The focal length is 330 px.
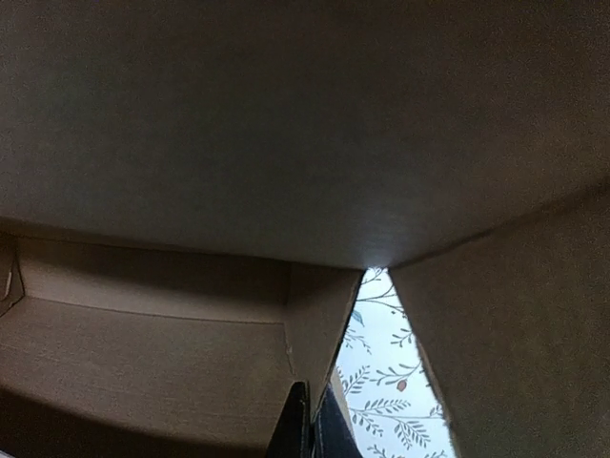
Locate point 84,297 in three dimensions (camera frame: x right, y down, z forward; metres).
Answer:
(-0.152, 0.048, 0.183)

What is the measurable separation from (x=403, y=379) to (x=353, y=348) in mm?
48

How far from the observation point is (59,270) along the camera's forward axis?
179mm

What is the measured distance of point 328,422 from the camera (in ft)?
0.23

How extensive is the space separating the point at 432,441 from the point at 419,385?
0.156 feet

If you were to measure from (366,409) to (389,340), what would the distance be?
0.225ft

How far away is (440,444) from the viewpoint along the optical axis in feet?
0.60

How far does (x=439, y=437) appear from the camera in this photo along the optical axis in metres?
0.19

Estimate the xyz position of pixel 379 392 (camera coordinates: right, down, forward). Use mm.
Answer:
(55, 123, 216)

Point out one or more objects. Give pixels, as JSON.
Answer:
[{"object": "box", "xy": [286, 143]}]

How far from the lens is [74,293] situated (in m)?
0.18

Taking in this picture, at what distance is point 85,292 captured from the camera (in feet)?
0.60

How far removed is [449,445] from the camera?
182 millimetres

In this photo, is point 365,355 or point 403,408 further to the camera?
point 365,355

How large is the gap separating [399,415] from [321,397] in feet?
0.55

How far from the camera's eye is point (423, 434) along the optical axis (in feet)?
0.62

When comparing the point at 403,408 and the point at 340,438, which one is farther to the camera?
the point at 403,408

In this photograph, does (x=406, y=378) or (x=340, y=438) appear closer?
(x=340, y=438)
